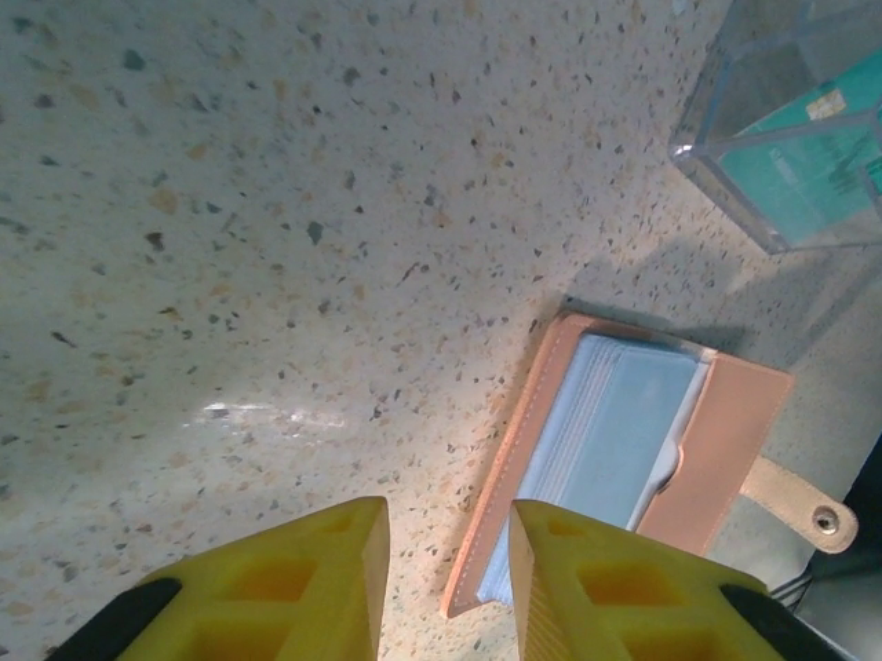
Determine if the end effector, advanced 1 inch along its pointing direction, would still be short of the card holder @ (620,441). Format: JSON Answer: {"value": true}
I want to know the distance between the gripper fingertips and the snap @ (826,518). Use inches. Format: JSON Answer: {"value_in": 8.5}
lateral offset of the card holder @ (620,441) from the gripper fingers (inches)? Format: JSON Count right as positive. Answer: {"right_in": 2.3}
